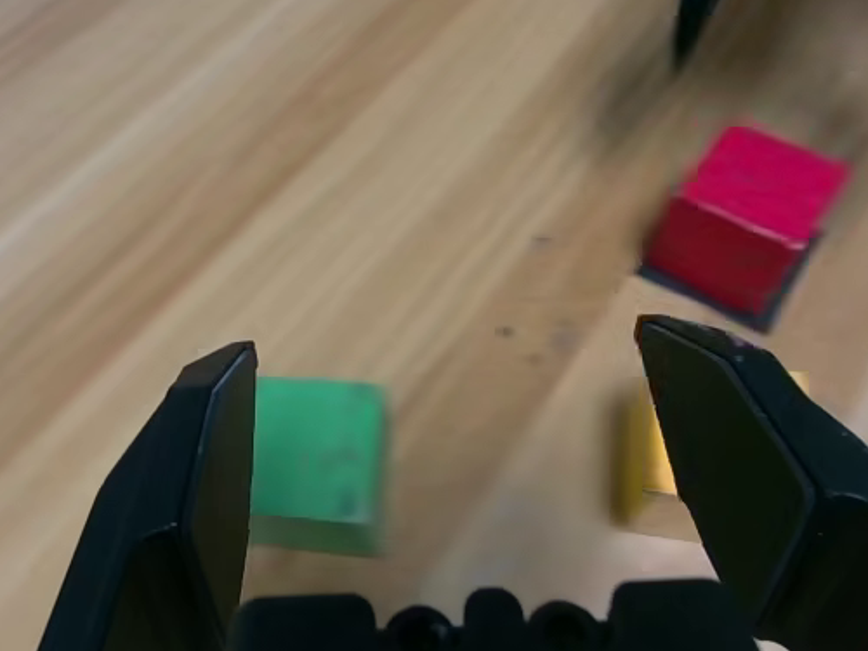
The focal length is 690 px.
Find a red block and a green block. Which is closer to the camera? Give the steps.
Red block: pixel (733, 235), depth ≈ 22.2 cm
Green block: pixel (320, 426), depth ≈ 19.2 cm
Comparison: 19.2 < 22.2
Closer: green block
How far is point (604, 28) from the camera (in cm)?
32.3
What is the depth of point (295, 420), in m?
0.194
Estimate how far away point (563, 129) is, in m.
0.295
